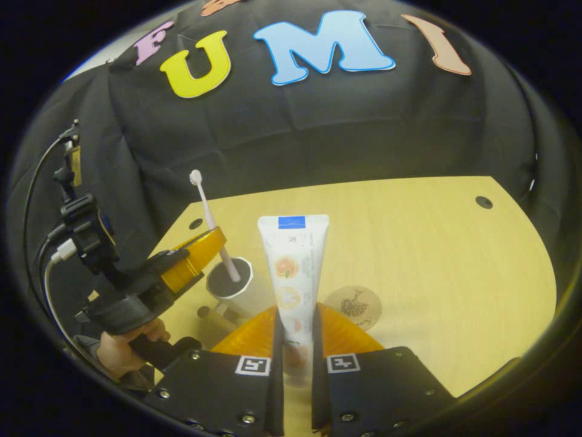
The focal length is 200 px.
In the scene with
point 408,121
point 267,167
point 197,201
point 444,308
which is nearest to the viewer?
point 444,308

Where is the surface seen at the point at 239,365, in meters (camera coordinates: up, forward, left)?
(-0.071, 0.058, 0.023)

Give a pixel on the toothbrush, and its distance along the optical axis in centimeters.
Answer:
[231,268], 23.9 centimeters

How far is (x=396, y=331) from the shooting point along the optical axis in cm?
18.9

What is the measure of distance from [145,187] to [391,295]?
110.8cm

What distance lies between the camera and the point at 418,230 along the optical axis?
32.9 centimetres

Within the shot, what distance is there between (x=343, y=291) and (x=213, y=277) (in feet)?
0.625

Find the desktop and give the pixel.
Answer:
(422, 243)

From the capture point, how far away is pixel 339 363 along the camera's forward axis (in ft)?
0.194

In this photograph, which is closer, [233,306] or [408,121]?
[233,306]

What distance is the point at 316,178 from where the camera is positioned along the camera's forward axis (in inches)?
23.39

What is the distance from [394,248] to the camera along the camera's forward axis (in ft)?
1.025

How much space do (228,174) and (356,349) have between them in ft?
2.283

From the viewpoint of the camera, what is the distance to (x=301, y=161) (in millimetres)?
569

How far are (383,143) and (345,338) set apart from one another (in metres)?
0.534

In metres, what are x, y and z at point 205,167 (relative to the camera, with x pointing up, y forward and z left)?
(0.220, 0.667, 0.327)

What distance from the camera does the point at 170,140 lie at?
2.000 feet

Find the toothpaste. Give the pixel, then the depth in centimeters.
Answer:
(293, 267), 9.6 centimeters

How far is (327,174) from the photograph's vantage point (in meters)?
0.573

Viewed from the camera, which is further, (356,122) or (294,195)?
(294,195)
